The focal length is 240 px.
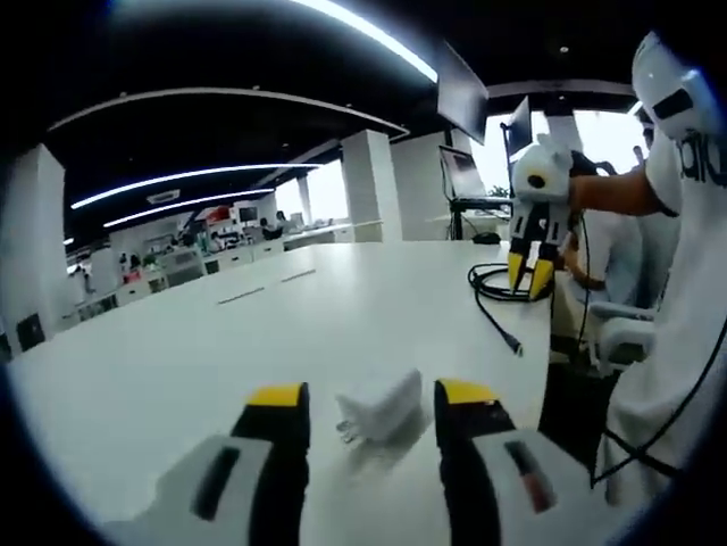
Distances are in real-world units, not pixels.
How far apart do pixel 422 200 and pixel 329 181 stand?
244.3cm

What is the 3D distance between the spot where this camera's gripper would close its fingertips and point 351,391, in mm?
22

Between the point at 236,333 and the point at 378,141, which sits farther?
the point at 378,141

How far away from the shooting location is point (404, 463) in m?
0.106

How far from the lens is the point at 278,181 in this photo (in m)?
6.165

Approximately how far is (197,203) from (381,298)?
6947mm

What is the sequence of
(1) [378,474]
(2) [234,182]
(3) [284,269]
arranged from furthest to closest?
(2) [234,182], (3) [284,269], (1) [378,474]

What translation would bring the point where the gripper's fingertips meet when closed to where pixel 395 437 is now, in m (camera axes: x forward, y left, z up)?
(0.003, -0.021, -0.057)

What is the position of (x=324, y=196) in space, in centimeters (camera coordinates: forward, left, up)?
(607.4, 116.1, 199.8)

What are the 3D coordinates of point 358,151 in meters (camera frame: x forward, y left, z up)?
(4.562, 0.201, 2.497)

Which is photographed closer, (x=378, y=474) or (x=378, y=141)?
(x=378, y=474)

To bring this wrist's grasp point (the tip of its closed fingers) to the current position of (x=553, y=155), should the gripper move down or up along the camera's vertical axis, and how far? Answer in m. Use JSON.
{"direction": "up", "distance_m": 0.187}

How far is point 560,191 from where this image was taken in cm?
20.4

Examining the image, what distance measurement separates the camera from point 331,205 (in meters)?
6.044

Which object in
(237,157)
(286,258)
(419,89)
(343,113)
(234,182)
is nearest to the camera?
(286,258)

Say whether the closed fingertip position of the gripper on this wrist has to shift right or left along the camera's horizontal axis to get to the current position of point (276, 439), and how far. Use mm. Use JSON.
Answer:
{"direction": "left", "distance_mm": 28}

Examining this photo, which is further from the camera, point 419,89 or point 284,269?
point 419,89

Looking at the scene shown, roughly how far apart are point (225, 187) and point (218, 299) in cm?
649.7

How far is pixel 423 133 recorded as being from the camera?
16.027ft

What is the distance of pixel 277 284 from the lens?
1.891 feet

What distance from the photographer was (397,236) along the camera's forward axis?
503.2cm

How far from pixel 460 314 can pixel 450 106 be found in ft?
2.713

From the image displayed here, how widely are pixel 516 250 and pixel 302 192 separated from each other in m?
6.496

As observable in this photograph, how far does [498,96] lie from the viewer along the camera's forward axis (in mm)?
2826

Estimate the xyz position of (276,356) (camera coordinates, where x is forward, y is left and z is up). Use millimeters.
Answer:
(246, 104, -97)

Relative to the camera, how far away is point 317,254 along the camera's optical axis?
999mm

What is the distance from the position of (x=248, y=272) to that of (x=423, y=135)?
543.0cm
